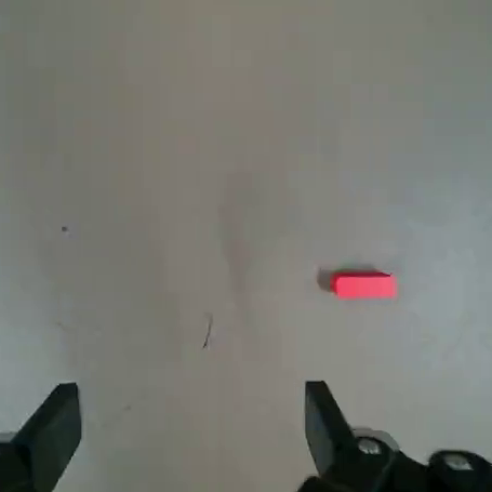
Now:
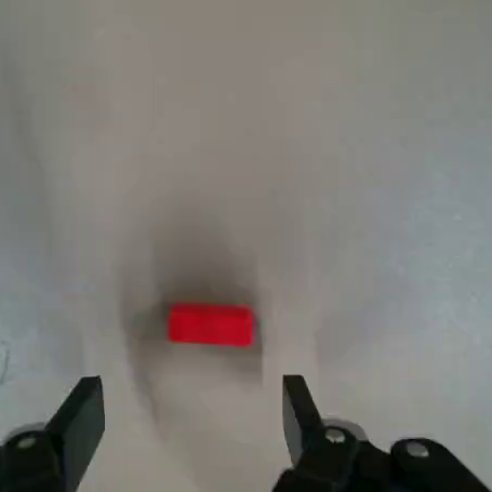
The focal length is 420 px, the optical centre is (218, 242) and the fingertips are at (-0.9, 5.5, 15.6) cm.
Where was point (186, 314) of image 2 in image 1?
[345, 280]
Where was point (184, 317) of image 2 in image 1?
[343, 282]
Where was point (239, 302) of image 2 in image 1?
[381, 269]
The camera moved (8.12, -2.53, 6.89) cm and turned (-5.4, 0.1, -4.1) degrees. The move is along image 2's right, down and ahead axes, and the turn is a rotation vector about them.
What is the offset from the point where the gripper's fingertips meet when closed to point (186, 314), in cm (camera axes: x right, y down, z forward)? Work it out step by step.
Match in image 1: (345, 280)
Lens distortion: small
With the camera's turn undone = (345, 280) rotated by (5.4, -0.1, 4.1) degrees = (342, 249)
Disparity in x = 342 - 186 = 156 px
Pixels from centre = 342 - 218 = 124 px
Depth = (focal length * move right - pixels from centre * move ahead) / disparity = (420 * 8.12 - 124 * 6.89) / 156 = (3410.4 - 854.36) / 156 = 2556.04 / 156 = 16.4 cm
Right of the camera = (x - centre x) * depth / focal length = (186 - 218) * 16.4 / 420 = -1.2 cm
Down from the camera = (y - centre y) * depth / focal length = (314 - 242) * 16.4 / 420 = 2.8 cm
From the fingertips = (right, down, depth) - fingertips = (-1.2, 2.8, 16.4) - (-0.9, 5.5, 15.6) = (-0.3, -2.7, 0.8) cm
Between the fingers? no
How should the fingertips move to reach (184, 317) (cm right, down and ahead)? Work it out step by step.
Match in image 1: (343, 282)
Lens distortion: small
With the camera's turn undone = (343, 282) rotated by (5.4, -0.1, 4.1) degrees = (340, 251)
Disparity in x = 340 - 184 = 156 px
Pixels from centre = 340 - 218 = 122 px
Depth = (focal length * move right - pixels from centre * move ahead) / disparity = (420 * 8.12 - 122 * 6.89) / 156 = (3410.4 - 840.58) / 156 = 2569.82 / 156 = 16.5 cm
Right of the camera = (x - centre x) * depth / focal length = (184 - 218) * 16.5 / 420 = -1.3 cm
Down from the camera = (y - centre y) * depth / focal length = (317 - 242) * 16.5 / 420 = 2.9 cm
From the fingertips = (right, down, depth) - fingertips = (-1.3, 2.9, 16.5) - (-0.9, 5.5, 15.6) = (-0.4, -2.6, 0.9) cm
Between the fingers? no
